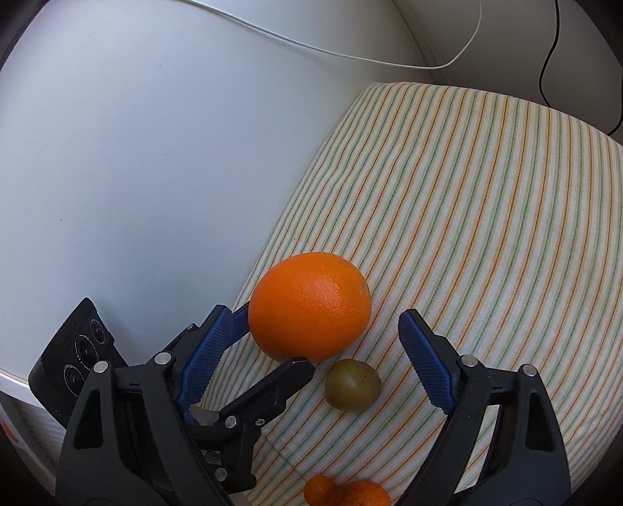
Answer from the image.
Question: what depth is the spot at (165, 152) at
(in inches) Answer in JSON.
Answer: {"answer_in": 5.3}

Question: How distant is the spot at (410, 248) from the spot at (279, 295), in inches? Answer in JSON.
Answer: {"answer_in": 3.1}

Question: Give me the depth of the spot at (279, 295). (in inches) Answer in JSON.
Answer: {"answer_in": 4.5}

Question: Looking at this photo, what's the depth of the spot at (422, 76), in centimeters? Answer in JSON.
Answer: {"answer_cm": 25.7}

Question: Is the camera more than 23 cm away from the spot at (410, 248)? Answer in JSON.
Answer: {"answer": false}

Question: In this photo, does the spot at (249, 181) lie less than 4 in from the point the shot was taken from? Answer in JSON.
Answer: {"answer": false}

